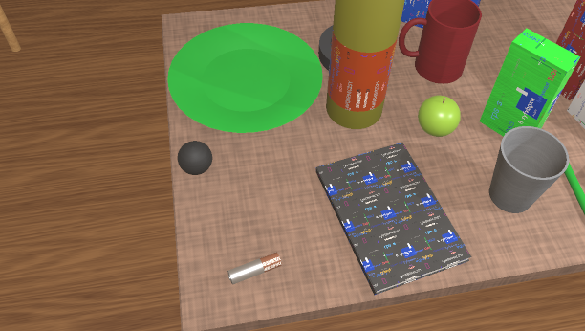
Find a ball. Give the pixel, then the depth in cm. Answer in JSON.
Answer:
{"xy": [194, 158], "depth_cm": 78.4}

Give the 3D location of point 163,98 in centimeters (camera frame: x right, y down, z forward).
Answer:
(-38.1, -20.0, 174.3)

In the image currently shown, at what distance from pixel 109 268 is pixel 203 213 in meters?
0.730

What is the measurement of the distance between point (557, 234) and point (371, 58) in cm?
34.5

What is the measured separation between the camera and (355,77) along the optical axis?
786mm

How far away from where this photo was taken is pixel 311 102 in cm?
88.3

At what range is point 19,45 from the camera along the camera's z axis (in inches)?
72.83

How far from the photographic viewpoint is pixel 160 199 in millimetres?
1531

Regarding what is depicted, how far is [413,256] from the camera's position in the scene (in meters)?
0.733

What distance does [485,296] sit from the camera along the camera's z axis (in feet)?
4.518

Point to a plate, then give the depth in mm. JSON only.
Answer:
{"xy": [245, 77], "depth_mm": 927}

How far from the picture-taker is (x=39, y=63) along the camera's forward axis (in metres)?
1.820

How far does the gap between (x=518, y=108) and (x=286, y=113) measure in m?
0.337

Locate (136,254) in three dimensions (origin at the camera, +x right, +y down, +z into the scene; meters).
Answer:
(-0.380, 0.218, 1.435)

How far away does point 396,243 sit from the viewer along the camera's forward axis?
745mm

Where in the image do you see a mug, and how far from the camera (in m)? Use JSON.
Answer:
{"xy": [443, 40], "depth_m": 0.864}
